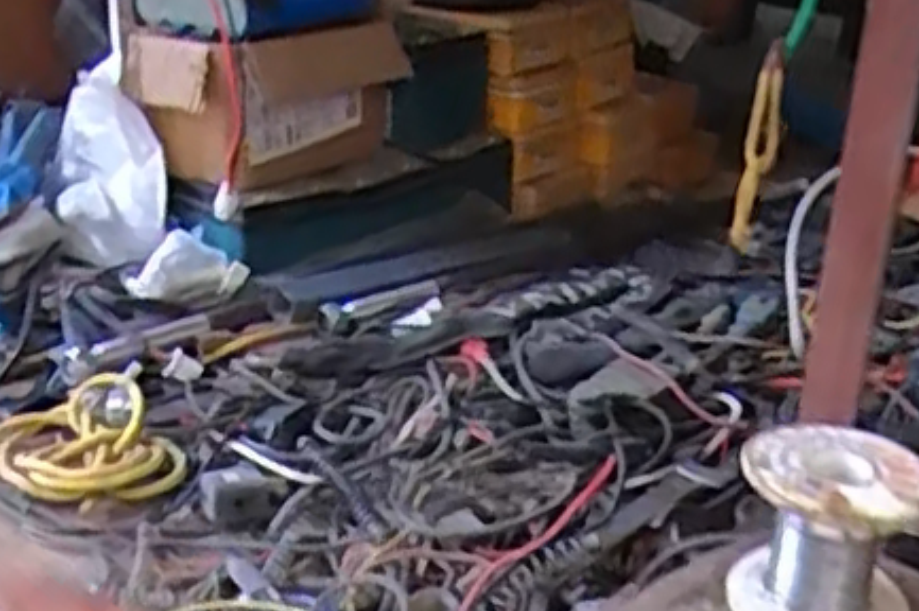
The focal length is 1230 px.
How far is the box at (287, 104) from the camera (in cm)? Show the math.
Endpoints: (122, 84), (411, 74)
Physical span ≈ 23.7 cm
Span in pixels = √((411 − 122)² + (84 − 74)²) = 289 px
Distance from the camera = focal length × physical span / span in pixels = 1230 × 23.7 / 289 = 100.9 cm
